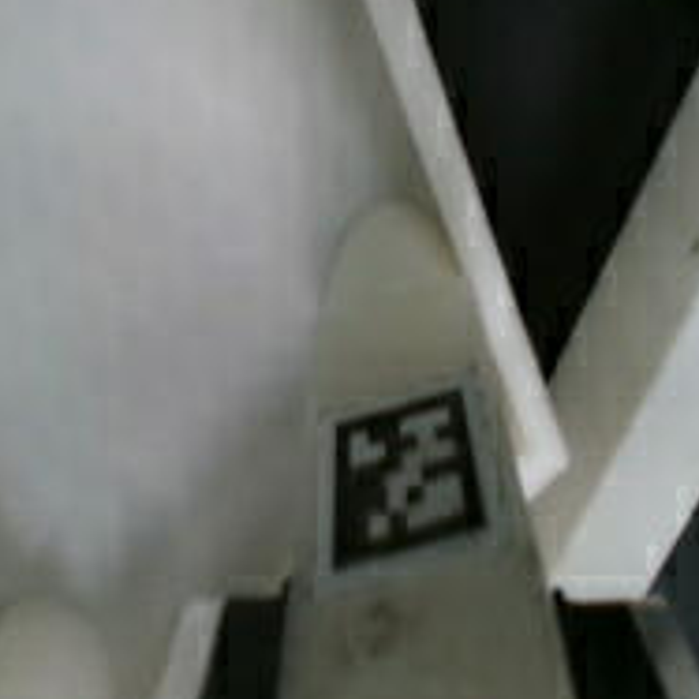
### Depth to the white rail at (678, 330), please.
0.113 meters from the camera.

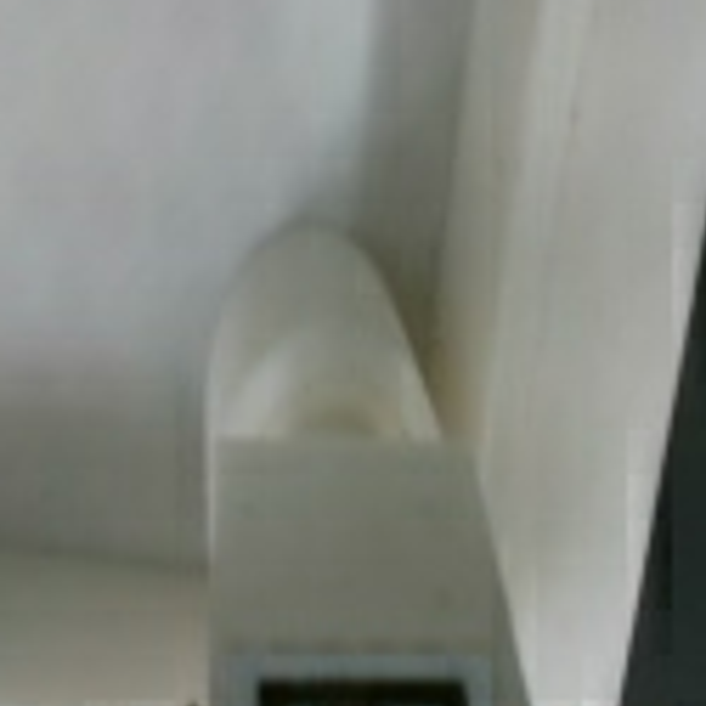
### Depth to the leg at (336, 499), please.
0.081 meters from the camera.

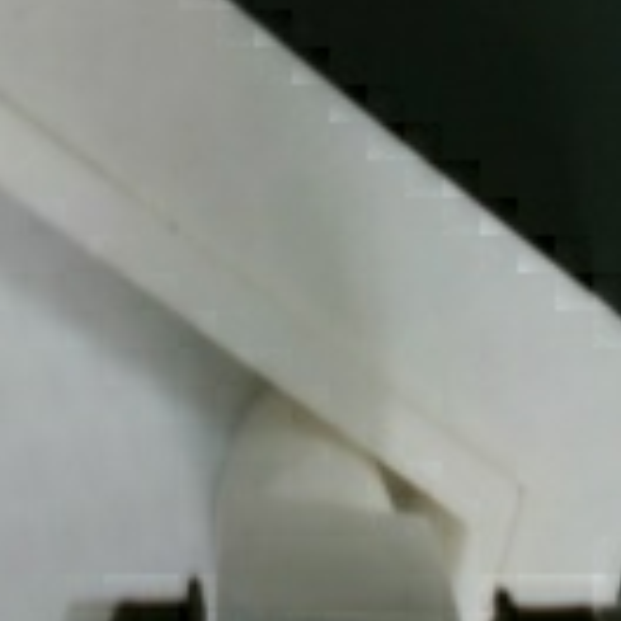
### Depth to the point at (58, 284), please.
0.136 meters from the camera.

